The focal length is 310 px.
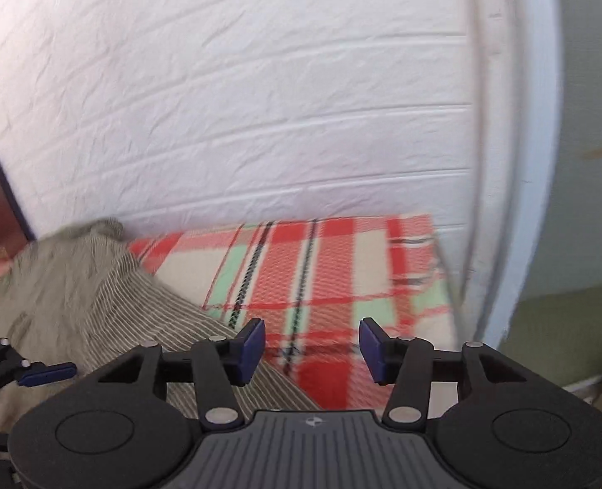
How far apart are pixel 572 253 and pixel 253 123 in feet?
1.59

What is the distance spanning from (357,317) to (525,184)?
261 millimetres

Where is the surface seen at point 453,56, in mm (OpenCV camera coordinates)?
(158, -200, 260)

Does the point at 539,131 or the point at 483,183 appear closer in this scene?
the point at 539,131

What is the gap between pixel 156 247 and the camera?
358mm

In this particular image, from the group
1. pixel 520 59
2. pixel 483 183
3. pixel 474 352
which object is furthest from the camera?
pixel 483 183

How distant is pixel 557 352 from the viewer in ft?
1.57

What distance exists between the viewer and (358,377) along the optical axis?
0.18m

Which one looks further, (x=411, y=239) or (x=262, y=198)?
(x=262, y=198)

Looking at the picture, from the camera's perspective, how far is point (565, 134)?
0.25 meters

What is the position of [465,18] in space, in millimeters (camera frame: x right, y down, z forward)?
(167, -235, 227)

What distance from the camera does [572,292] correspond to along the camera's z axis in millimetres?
382

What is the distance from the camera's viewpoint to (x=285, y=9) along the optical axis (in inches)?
10.15

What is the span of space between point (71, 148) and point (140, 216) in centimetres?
16.9

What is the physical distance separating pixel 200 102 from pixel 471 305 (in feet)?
1.55

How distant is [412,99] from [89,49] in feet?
1.38

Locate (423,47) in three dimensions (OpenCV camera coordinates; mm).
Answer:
(125, -205, 262)

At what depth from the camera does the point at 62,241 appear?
39.9 centimetres

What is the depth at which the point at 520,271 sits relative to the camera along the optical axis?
36.3cm

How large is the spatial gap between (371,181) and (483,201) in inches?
5.57

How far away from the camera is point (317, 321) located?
22.0 centimetres

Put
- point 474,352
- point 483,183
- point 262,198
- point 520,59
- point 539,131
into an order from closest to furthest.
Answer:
point 474,352
point 520,59
point 539,131
point 483,183
point 262,198
